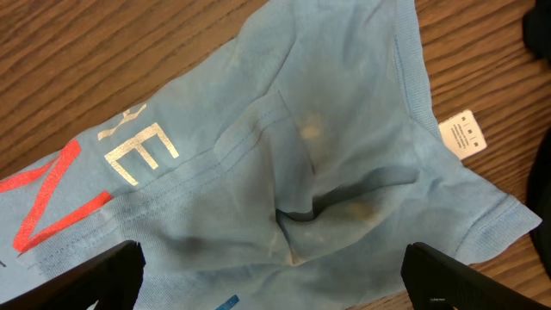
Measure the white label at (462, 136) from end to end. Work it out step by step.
Actual size ~ 2.8 cm
Edges: (452, 116), (472, 155)
Apparent size = sqrt((472 - 452)**2 + (155 - 116)**2) = 44 px
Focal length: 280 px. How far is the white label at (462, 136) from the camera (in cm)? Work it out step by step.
Depth = focal length * actual size / apparent size = 280 * 2.8 / 44 = 17.8 cm
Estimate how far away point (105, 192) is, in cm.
14.6
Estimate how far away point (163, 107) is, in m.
0.145
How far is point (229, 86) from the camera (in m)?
0.144
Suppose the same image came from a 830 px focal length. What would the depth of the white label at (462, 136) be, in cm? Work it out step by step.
Depth = focal length * actual size / apparent size = 830 * 2.8 / 44 = 52.8 cm
